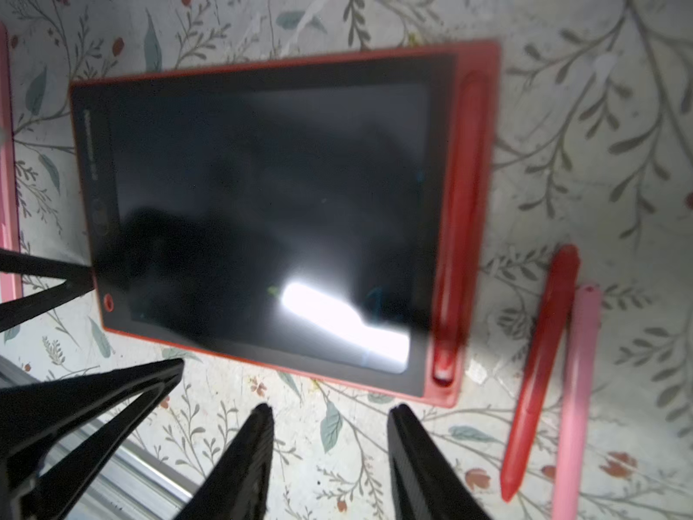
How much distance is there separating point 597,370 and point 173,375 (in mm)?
189

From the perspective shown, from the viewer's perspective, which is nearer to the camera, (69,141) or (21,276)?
(69,141)

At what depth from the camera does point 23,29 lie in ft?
0.532

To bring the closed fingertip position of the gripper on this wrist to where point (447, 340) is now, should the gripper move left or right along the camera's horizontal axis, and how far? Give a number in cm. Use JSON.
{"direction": "right", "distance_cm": 4.7}

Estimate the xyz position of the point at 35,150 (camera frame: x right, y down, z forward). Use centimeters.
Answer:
(-20.1, -6.6, 17.8)

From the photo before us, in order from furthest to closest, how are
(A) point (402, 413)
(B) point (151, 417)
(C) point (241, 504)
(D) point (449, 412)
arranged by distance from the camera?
(B) point (151, 417), (D) point (449, 412), (A) point (402, 413), (C) point (241, 504)

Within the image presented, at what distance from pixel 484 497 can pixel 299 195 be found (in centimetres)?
16.4

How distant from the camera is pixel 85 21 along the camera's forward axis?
150mm

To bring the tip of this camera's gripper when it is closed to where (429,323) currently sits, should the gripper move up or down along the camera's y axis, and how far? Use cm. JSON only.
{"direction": "up", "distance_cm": 2.3}

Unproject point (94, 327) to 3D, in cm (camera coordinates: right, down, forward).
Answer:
(-17.6, 4.4, 19.7)

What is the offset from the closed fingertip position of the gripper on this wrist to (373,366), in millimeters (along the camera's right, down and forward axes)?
(16, -2, 45)

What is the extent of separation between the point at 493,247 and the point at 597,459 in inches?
3.80

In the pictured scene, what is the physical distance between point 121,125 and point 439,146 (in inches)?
6.29

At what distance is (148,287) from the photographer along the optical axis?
6.48 inches

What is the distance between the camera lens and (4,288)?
209mm

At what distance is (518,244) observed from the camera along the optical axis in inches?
4.76

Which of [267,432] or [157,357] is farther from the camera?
[157,357]

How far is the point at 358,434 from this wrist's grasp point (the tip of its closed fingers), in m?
0.074

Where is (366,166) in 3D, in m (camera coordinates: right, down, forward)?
(0.008, -0.037, 0.122)

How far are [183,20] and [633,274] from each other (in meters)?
0.220

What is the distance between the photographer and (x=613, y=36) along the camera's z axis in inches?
3.96

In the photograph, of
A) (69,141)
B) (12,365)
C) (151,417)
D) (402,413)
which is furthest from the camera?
(12,365)

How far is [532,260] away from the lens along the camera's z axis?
4.76 inches

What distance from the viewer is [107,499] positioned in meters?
0.227

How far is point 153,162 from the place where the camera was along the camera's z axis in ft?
0.480

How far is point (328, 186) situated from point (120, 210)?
12.3cm
